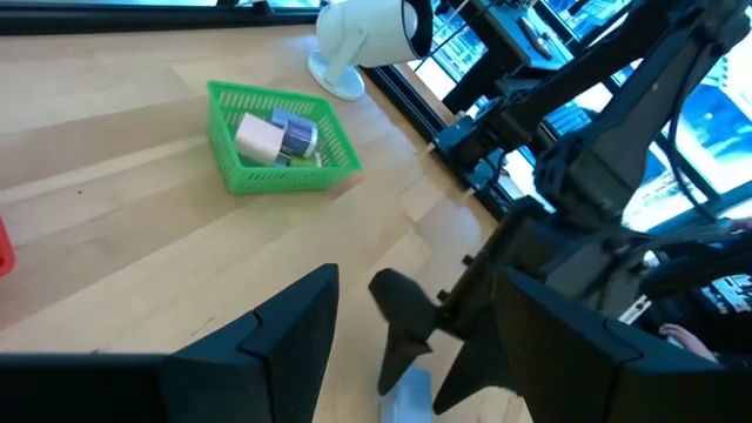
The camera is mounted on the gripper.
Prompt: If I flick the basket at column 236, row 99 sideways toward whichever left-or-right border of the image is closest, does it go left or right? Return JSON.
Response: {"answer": "left"}

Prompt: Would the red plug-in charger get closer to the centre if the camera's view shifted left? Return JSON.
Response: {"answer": "yes"}

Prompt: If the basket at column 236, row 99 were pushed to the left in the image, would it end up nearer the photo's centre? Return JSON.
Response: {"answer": "no"}

